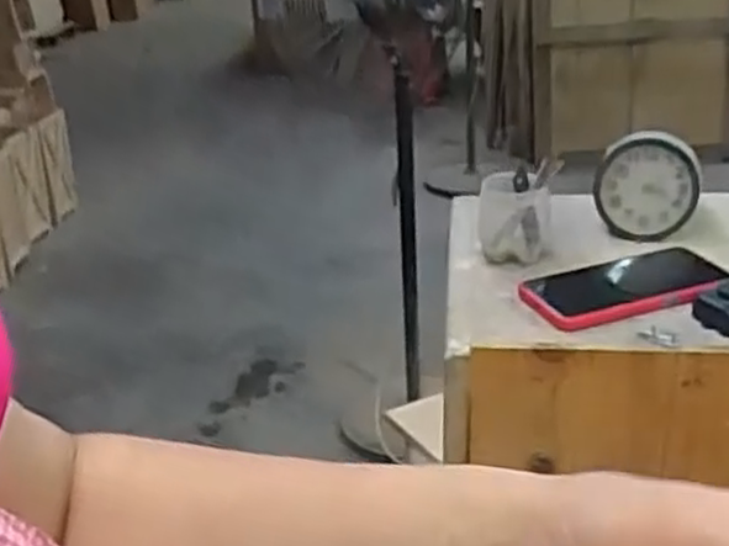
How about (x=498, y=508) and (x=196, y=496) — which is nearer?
(x=498, y=508)

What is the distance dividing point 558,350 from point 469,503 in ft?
0.998

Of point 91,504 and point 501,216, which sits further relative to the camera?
point 501,216

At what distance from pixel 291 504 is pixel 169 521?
5.7cm

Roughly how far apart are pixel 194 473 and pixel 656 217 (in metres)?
0.570

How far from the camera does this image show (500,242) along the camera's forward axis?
79.5 cm

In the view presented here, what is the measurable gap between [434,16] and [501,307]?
1295 millimetres

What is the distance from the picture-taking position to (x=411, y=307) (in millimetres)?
2402

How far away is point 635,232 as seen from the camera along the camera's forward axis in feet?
2.742

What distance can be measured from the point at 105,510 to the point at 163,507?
0.027m

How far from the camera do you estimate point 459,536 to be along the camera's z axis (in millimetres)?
347

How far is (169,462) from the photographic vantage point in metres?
0.395

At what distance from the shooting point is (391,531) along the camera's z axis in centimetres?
35.7

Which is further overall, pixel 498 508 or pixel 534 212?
pixel 534 212

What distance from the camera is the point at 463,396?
677mm

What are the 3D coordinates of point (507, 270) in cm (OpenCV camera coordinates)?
(12.5, -0.2, 78.6)

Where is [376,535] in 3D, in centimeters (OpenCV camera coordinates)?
(0.5, 10.5, 35.9)

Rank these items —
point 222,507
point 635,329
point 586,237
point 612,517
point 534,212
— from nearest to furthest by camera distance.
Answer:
point 612,517, point 222,507, point 635,329, point 534,212, point 586,237

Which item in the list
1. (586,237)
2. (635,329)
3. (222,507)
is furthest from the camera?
(586,237)

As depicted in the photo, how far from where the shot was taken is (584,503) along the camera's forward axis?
332mm

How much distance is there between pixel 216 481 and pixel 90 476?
0.189ft

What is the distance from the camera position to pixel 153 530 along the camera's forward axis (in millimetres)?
390

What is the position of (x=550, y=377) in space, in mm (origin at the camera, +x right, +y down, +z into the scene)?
(136, 76, 650)
